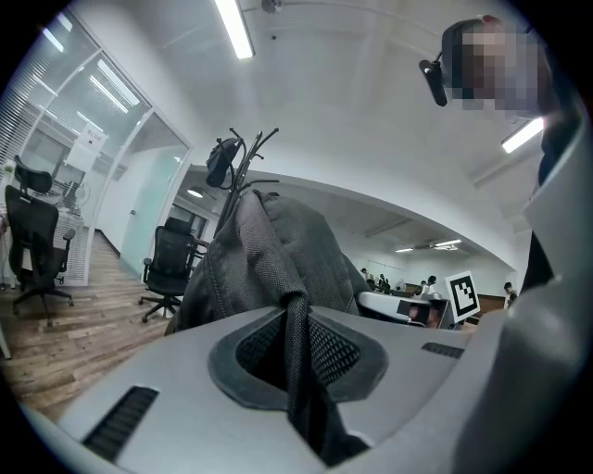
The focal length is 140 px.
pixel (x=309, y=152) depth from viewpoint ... 184.4 cm.
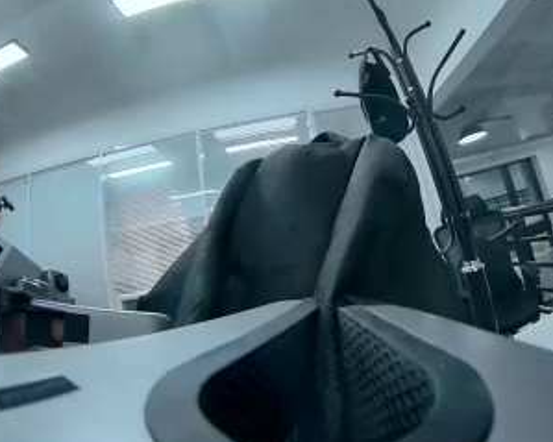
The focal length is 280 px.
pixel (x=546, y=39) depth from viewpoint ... 235.4 cm.
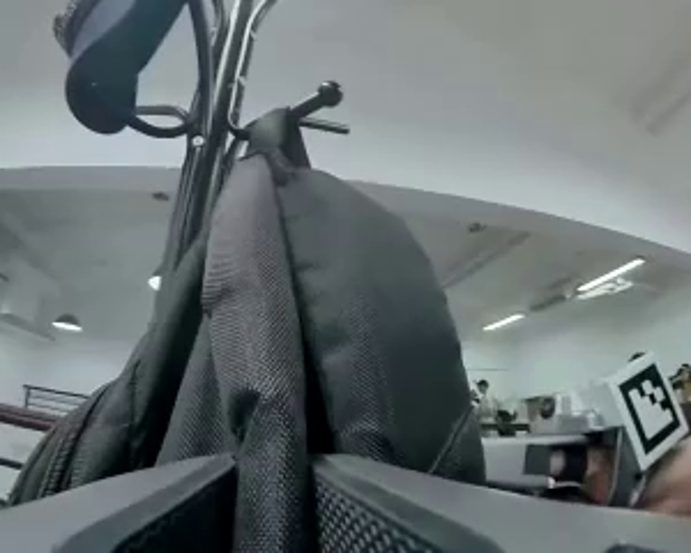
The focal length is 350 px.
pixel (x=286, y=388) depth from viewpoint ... 10.9 cm.
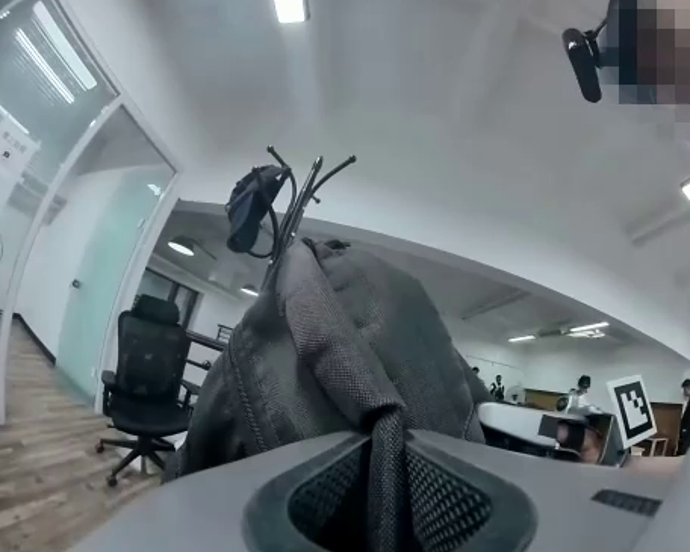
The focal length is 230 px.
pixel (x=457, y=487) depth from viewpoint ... 4.9 cm.
